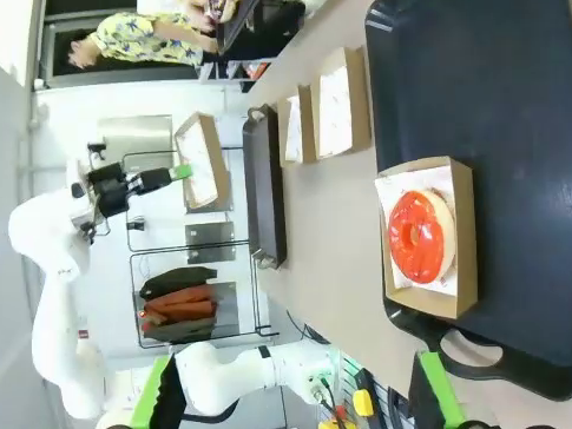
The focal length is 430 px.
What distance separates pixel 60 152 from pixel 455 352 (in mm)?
4469

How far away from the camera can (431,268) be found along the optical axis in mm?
391

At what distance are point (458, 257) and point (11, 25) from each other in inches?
180.20

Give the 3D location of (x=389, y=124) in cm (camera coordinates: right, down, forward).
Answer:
(12.1, -10.6, 48.3)

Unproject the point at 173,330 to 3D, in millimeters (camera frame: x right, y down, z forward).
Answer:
(-1145, 1173, 4144)

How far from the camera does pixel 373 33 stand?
48.1 cm

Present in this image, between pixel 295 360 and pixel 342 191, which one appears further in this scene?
pixel 295 360

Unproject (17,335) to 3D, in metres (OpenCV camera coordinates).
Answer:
(-2.372, 1.022, 3.135)

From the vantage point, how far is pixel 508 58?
308mm

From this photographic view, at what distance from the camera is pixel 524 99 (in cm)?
29.9

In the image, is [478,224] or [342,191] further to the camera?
[342,191]

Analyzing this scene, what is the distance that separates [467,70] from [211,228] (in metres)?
4.20

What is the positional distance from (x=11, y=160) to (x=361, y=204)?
3.86m

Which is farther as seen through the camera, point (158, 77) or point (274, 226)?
point (158, 77)

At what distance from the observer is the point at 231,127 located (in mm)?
4462

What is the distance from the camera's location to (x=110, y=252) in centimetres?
417.9

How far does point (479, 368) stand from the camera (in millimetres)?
333

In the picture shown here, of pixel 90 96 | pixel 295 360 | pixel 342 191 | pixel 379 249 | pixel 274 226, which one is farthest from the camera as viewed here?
pixel 90 96

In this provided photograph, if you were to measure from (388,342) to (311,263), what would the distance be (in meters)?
0.30

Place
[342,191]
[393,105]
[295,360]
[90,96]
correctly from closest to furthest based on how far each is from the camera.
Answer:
[393,105] → [342,191] → [295,360] → [90,96]

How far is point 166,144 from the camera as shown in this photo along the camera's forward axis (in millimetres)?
4305

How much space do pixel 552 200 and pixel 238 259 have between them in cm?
430.4

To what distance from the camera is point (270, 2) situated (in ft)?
9.70
